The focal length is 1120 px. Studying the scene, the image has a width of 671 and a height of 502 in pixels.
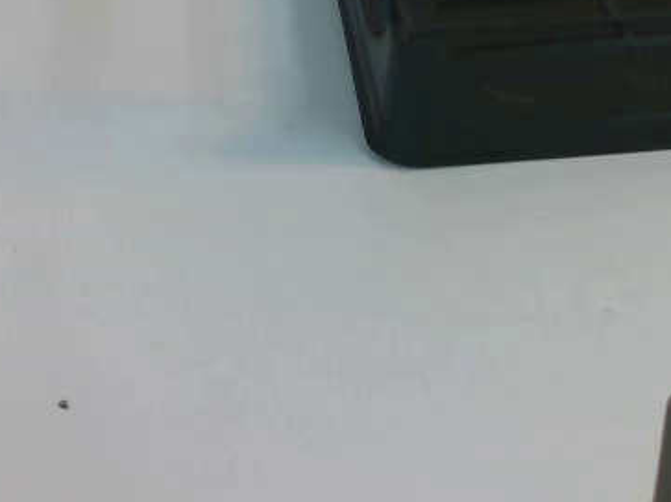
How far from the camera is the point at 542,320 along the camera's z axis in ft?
1.008

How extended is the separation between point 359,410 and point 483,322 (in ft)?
0.148

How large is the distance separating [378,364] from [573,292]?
60mm

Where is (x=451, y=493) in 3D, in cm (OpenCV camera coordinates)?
(2.8, 5.8, 26.7)

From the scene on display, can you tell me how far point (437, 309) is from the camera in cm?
31.3

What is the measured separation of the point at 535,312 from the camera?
0.309 metres

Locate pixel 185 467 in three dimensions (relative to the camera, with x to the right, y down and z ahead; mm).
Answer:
(-37, 54, 279)

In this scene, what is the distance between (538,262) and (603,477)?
0.076 meters

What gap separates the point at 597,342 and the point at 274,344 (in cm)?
8.7

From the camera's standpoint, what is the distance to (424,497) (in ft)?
0.877

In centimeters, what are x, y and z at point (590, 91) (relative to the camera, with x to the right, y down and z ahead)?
(7.9, -4.9, 34.7)

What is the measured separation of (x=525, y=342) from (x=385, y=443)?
0.165 ft

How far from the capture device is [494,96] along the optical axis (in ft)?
1.133

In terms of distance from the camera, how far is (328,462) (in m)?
0.277

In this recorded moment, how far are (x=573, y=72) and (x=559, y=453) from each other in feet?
0.412

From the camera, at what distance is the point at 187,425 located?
0.945 ft

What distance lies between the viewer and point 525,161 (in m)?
0.360

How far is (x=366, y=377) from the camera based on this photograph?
0.296m
